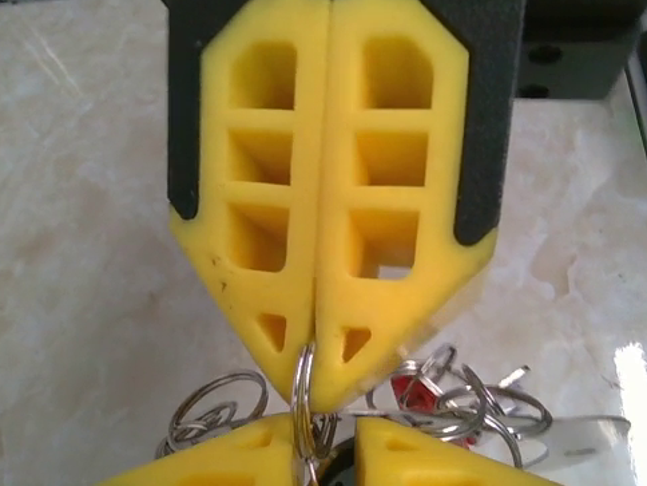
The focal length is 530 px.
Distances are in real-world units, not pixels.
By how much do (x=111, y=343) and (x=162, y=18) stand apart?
370 millimetres

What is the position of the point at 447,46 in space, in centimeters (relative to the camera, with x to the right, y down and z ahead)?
(1.7, -2.7, 7.2)

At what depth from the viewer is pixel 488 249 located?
0.242 ft

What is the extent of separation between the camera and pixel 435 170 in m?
0.074

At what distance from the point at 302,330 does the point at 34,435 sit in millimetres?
358

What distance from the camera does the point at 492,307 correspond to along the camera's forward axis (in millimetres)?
343

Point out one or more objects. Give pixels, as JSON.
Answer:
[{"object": "red tag", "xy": [409, 392]}]

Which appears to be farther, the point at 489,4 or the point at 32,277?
the point at 32,277

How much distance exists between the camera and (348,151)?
0.077m

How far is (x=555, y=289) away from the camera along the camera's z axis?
0.341 meters

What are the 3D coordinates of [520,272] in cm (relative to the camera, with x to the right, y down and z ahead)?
(13.3, 2.0, 35.2)

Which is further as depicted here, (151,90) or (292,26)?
(151,90)

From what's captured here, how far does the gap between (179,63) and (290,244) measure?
0.110 feet

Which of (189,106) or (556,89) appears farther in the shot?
(556,89)

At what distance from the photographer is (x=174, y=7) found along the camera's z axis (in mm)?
83

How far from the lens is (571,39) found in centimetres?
10.4

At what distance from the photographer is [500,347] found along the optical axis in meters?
0.329

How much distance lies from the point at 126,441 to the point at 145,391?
3.3 centimetres
